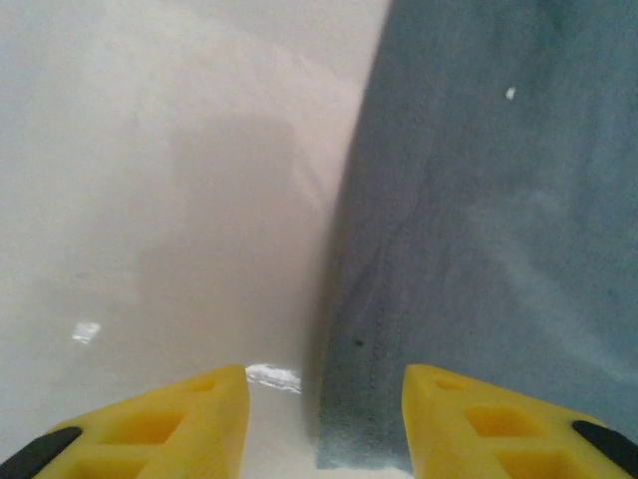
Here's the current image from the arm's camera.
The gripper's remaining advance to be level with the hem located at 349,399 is 1.7 centimeters.
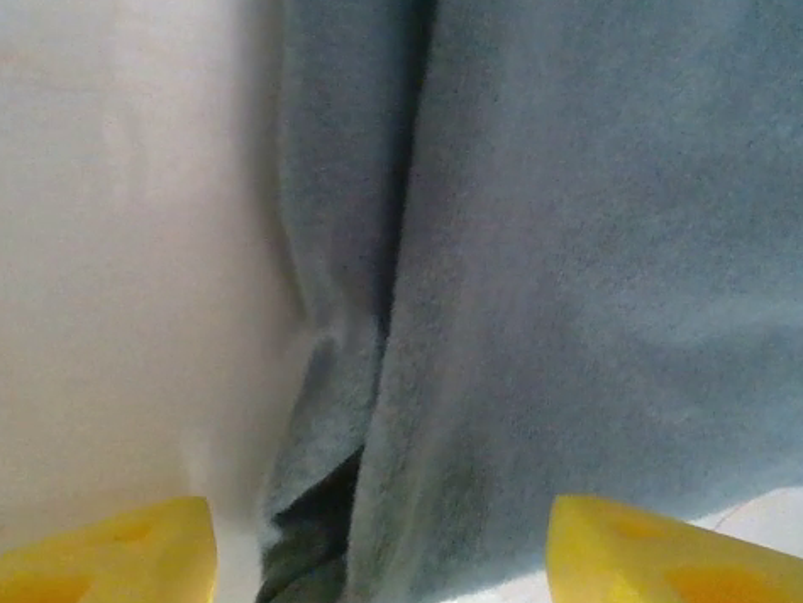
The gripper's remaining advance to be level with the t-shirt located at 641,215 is 4.7 centimeters.
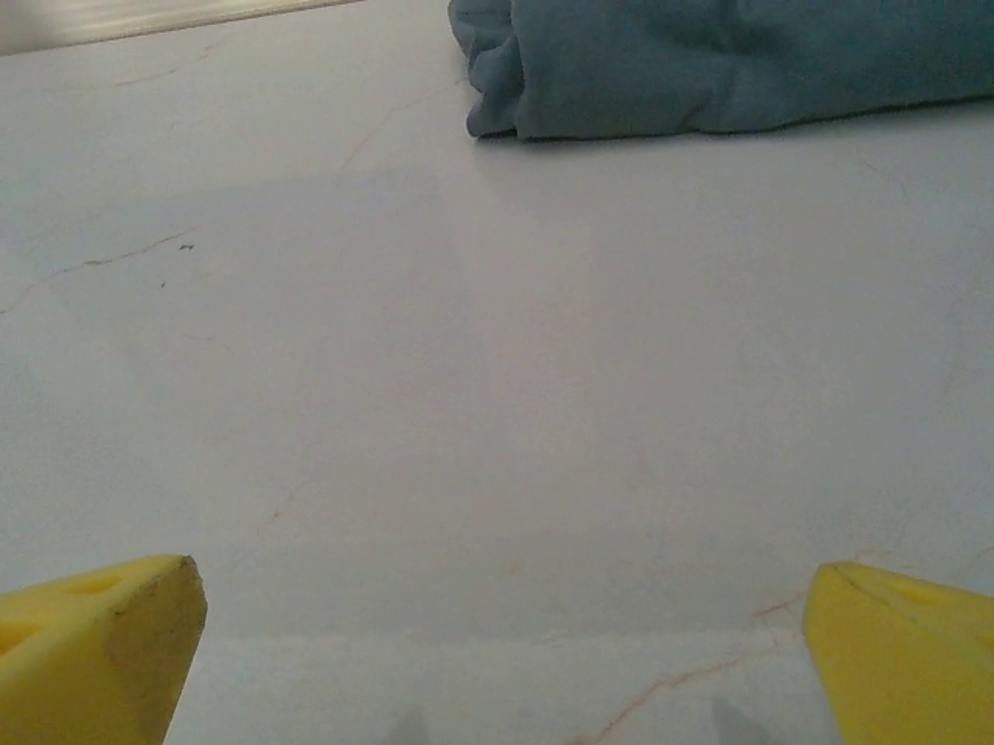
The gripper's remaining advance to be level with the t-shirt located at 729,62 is 19.6 centimeters.
